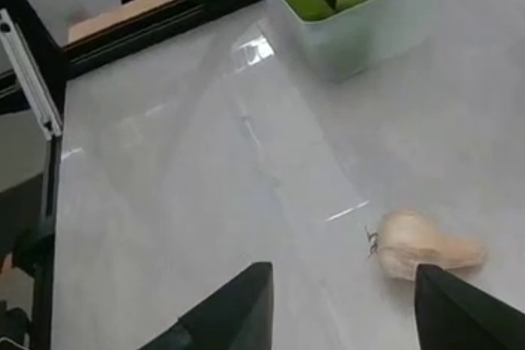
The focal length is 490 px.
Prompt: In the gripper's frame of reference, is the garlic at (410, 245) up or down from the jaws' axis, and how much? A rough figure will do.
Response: down: 6 centimeters

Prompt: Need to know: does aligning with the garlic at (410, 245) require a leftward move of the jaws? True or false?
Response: false

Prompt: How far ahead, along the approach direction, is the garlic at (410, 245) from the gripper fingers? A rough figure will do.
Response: 15 centimeters

